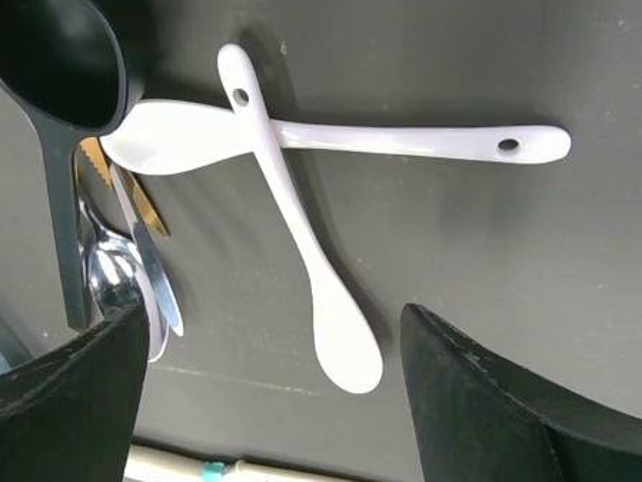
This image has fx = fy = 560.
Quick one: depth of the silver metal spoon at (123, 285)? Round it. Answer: It's about 0.21 m away.
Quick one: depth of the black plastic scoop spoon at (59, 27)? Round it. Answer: It's about 0.14 m away.
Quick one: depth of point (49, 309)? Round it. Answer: It's about 0.26 m away.
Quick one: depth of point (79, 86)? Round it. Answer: It's about 0.15 m away.
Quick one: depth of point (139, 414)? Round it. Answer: It's about 0.29 m away.
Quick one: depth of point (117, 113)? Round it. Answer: It's about 0.14 m away.
